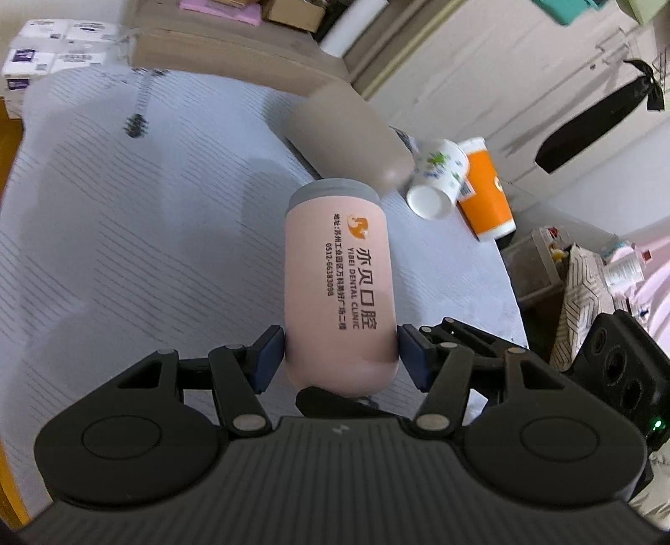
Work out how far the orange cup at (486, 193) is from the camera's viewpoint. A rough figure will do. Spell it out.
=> three hundred eighty-one millimetres
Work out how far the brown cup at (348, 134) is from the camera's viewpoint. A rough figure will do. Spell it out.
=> two hundred thirty-four millimetres
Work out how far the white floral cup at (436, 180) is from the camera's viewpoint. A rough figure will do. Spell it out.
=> three hundred fifteen millimetres
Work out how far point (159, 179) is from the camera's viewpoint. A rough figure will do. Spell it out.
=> one hundred ninety-two millimetres
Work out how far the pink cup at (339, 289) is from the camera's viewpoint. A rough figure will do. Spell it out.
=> one hundred thirty-eight millimetres
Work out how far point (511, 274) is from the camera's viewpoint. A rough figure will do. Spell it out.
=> one thousand eighty-one millimetres
